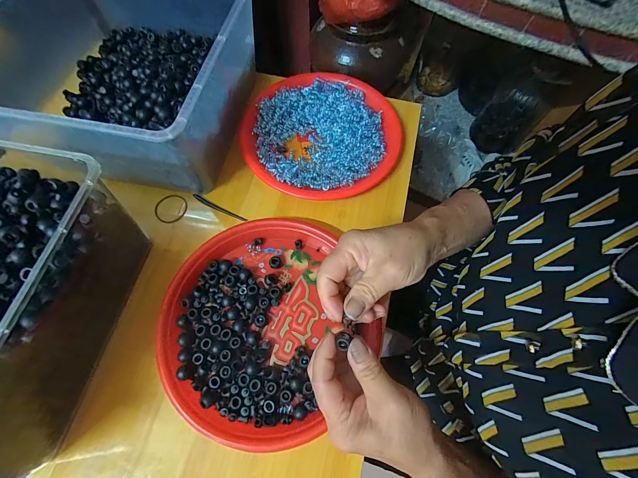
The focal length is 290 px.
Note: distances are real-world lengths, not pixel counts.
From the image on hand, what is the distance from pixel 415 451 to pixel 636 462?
0.116m

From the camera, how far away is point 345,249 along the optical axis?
0.248 m

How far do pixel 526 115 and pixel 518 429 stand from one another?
0.958 m

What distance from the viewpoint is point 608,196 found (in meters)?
0.189

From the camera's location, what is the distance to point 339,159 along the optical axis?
412 mm

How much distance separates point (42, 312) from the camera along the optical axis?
0.239 metres

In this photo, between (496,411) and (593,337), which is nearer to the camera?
(593,337)

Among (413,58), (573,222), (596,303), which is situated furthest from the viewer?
(413,58)

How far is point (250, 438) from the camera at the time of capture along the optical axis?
280 millimetres

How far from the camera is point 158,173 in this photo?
0.369 m

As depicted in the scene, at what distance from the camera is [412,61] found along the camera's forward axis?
1099 millimetres

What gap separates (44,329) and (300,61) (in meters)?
1.145

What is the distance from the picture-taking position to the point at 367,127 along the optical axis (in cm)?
42.1

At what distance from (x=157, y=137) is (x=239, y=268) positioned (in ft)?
0.534

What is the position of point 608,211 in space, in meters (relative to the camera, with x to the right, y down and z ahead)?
(0.186, -0.018, 0.187)

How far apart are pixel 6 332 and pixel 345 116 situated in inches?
16.44

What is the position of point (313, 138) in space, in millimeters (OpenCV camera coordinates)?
(-8, -151, 439)

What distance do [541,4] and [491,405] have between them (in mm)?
588

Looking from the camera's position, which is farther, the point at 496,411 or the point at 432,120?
the point at 432,120

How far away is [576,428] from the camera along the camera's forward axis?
0.575ft

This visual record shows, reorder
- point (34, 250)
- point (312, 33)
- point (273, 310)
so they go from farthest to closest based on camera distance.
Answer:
point (312, 33) > point (273, 310) > point (34, 250)

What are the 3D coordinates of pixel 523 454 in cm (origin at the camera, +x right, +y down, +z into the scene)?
(13.6, 14.4, 19.4)

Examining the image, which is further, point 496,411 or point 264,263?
point 264,263
